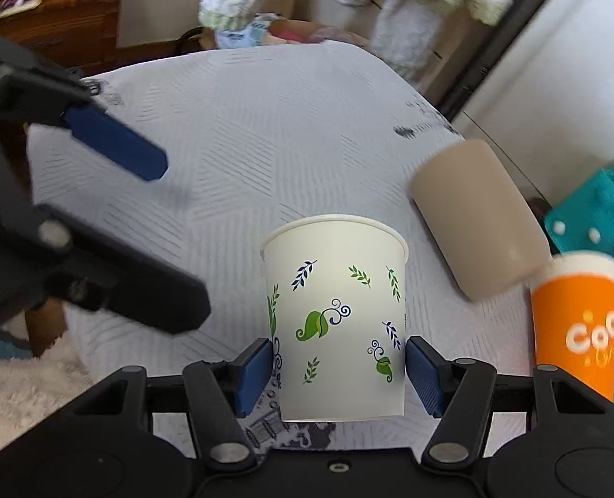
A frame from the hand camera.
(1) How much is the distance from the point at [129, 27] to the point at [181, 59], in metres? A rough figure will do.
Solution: 1.18 metres
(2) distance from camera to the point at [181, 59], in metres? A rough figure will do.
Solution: 0.29 metres
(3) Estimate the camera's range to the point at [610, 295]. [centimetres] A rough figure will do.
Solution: 22 centimetres
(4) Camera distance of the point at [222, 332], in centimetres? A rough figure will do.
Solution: 19 centimetres
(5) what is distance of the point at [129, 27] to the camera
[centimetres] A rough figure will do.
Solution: 109 centimetres
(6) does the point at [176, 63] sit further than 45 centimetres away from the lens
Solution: No
